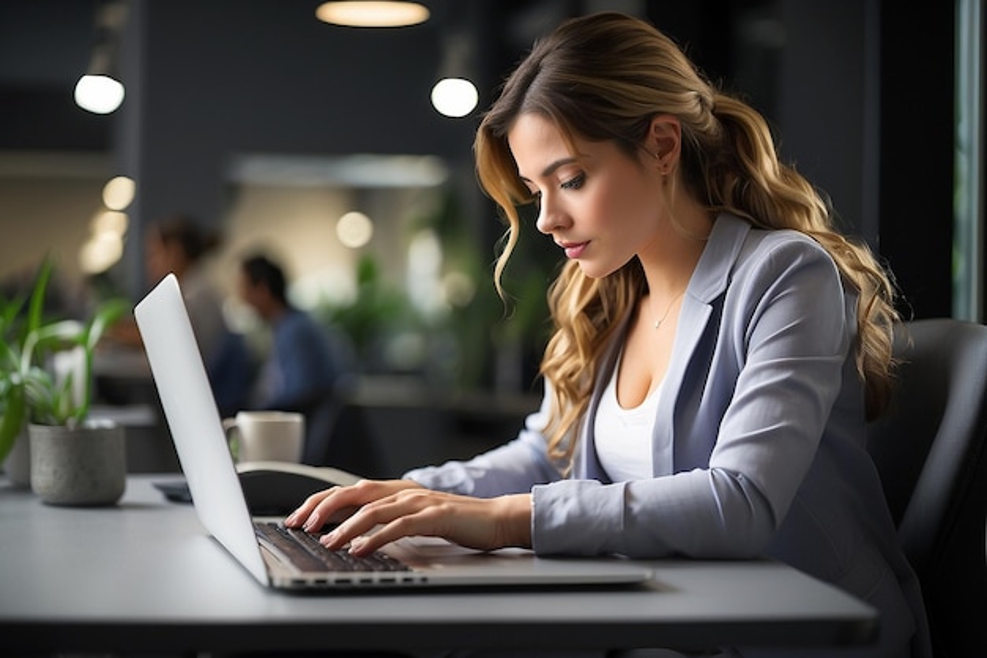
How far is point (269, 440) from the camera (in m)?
2.19
